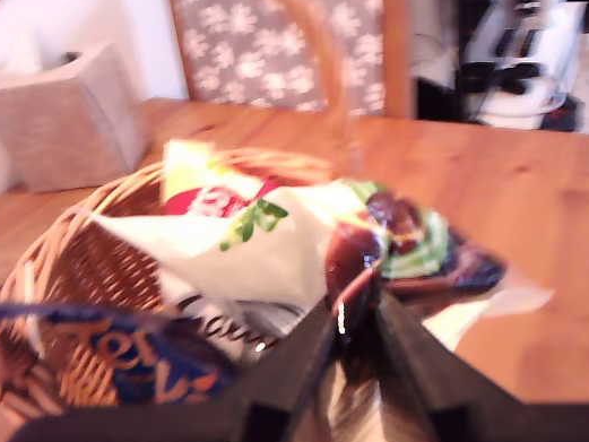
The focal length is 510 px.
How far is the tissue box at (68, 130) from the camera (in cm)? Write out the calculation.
True size ~ 12.2 cm
Edge pixels: (47, 70), (88, 186)
Size in pixels = sqrt((88 - 47)**2 + (186 - 70)**2) = 123 px
Distance from the camera = focal length * true size / size in pixels = 510 * 12.2 / 123 = 50.6 cm
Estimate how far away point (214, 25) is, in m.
0.625
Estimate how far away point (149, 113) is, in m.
0.679
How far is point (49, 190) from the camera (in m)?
0.550
